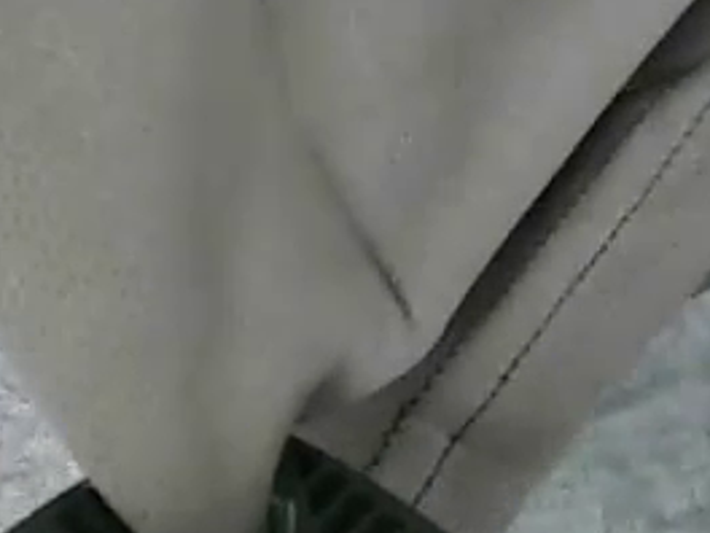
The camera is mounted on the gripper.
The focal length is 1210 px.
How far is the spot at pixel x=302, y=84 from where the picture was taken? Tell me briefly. Depth: 16.3 cm.
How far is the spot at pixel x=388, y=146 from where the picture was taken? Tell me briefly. Approximately 16.5 cm.
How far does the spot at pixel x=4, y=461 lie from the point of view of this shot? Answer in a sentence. Its depth is about 21.0 cm.
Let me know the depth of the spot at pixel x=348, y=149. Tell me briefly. 16.4 cm.
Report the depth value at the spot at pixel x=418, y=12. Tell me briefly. Looks like 16.4 cm.
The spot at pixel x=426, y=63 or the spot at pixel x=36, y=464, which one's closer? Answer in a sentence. The closer one is the spot at pixel x=426, y=63.
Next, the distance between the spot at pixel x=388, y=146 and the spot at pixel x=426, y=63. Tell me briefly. Just about 1.2 cm.
